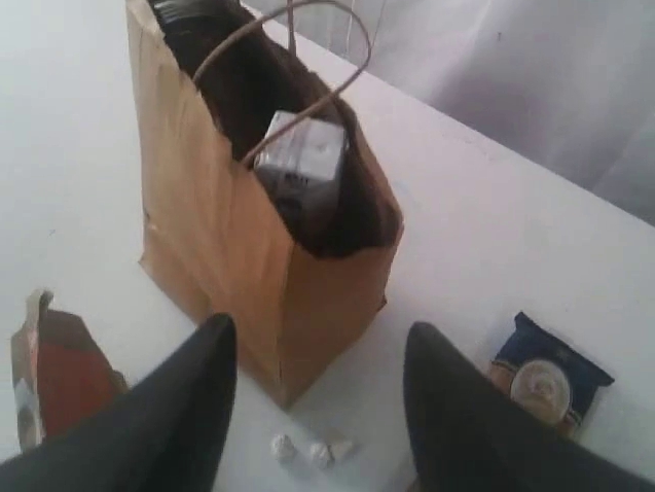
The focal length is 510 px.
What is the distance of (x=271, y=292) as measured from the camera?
28.9 centimetres

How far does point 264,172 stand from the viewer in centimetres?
26.0

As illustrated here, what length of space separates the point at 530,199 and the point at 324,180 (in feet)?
1.48

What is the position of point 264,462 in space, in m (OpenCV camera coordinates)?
(-0.051, 0.177, 0.426)

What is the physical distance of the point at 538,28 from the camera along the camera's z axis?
639 millimetres

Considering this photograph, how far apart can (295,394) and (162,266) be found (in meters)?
0.17

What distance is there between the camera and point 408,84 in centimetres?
82.4

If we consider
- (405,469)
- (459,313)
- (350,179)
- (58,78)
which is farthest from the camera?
(58,78)

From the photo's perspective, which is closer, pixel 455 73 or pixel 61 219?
pixel 61 219

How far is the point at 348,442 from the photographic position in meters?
0.44

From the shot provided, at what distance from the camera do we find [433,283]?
0.55m

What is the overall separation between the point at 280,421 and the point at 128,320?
0.17m

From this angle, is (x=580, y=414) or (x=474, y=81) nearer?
(x=580, y=414)

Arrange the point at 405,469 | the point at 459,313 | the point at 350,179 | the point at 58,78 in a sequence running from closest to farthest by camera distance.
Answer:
the point at 350,179, the point at 405,469, the point at 459,313, the point at 58,78

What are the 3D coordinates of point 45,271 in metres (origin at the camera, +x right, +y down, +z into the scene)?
(-0.280, 0.025, 0.509)

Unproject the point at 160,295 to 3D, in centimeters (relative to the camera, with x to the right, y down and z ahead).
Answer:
(-16.5, 4.9, 50.5)

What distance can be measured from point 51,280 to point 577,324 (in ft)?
1.73

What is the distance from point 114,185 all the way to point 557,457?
0.59 metres

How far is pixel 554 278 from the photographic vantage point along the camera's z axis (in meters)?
0.56

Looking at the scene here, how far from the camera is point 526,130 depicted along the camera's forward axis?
74.1 cm

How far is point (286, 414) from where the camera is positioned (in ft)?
1.47

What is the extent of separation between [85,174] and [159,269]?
19.1 cm
